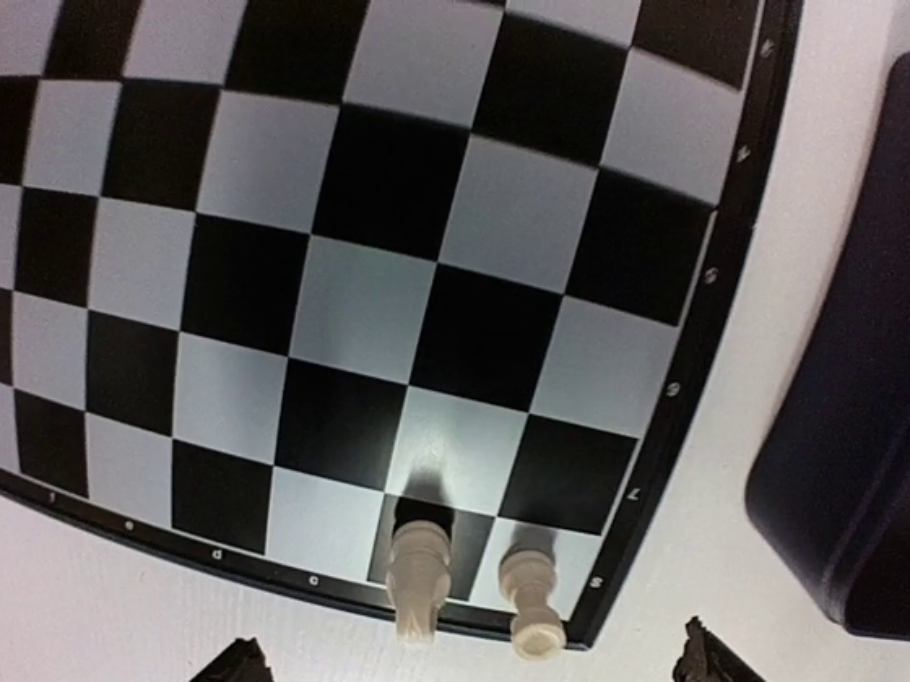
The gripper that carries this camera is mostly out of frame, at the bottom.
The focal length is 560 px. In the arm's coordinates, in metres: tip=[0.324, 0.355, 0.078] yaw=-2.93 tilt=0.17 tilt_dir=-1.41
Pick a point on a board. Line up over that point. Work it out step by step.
Board: pixel (316, 263)
Going straight down, the gripper lands at: (466, 515)
Offset right in the picture ≈ -0.035 m
Offset up in the picture ≈ 0.070 m
Picture right, in the arm's axes = (cos(yaw), sin(yaw)) = (cos(-2.93), sin(-2.93)) = (-0.978, -0.210)
Picture up, in the arm's axes = (-sin(yaw), cos(yaw)) = (0.210, -0.978)
Move = offset right × picture right + offset up × picture up = -0.035 × (-0.978, -0.210) + 0.070 × (0.210, -0.978) = (0.049, -0.061) m
Goal = tip + move = (0.324, 0.355) + (0.049, -0.061) = (0.373, 0.294) m
Distance to move = √(0.049² + (-0.061)²) = 0.078 m
Lined up to begin with (within 0.02 m)? 0.078 ≥ 0.02, so no
